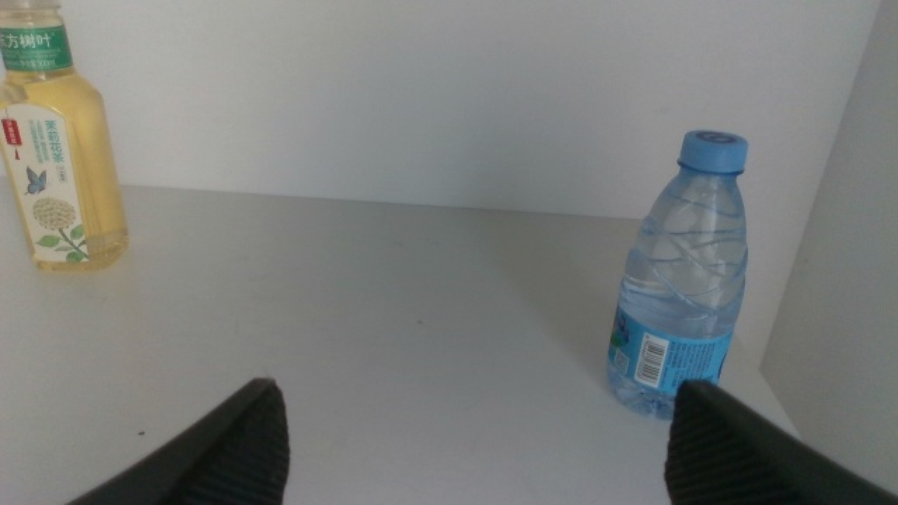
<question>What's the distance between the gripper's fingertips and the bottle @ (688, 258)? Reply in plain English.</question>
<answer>Roughly 9.7 inches.</answer>
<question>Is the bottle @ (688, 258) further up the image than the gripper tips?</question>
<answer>Yes.</answer>
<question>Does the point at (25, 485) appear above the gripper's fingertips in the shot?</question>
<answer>No.</answer>
